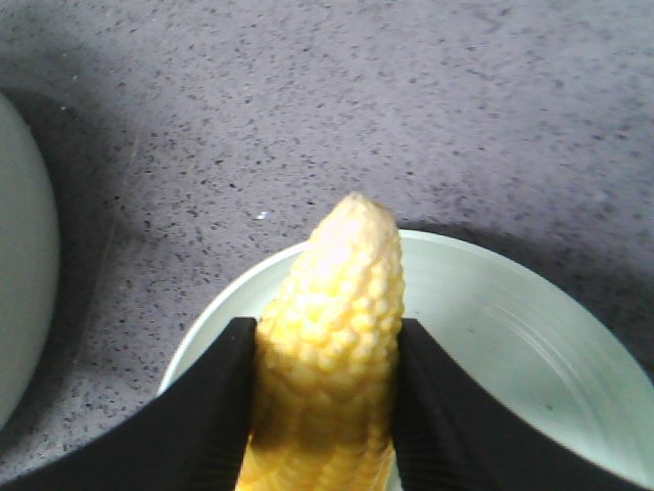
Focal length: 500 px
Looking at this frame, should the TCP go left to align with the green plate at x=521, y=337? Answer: nope
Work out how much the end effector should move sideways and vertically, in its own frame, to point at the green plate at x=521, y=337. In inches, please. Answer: right by 2.8 inches; down by 1.2 inches
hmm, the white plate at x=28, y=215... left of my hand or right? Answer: left
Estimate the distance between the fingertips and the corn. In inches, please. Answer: 0.8 inches
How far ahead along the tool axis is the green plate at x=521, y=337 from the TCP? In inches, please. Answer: 2.1 inches
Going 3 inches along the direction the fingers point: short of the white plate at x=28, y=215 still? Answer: yep
